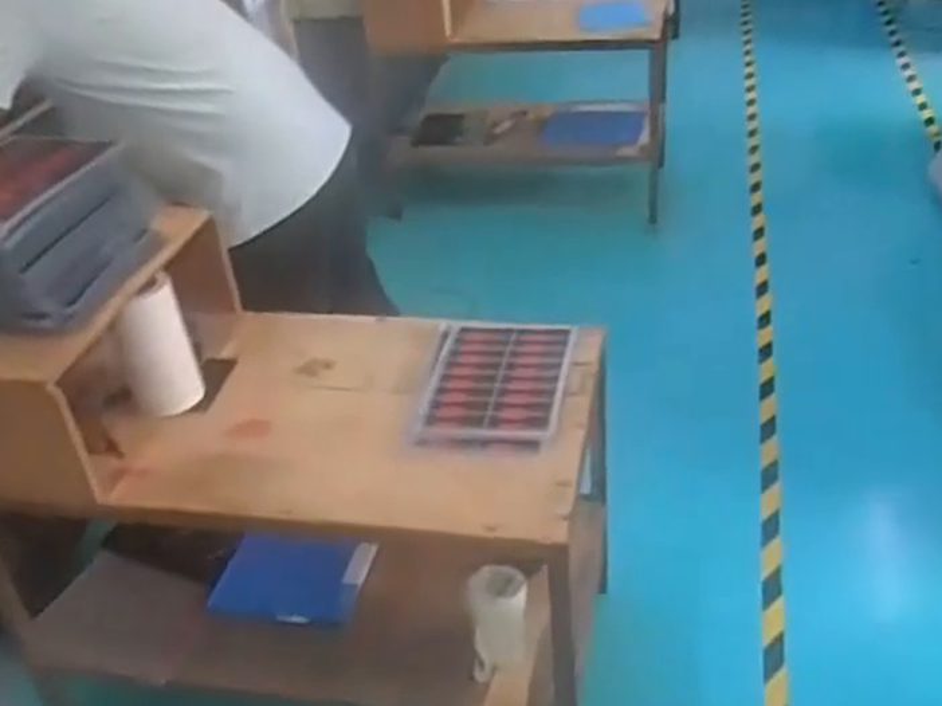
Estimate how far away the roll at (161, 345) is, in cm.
146.7
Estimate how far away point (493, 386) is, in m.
1.454
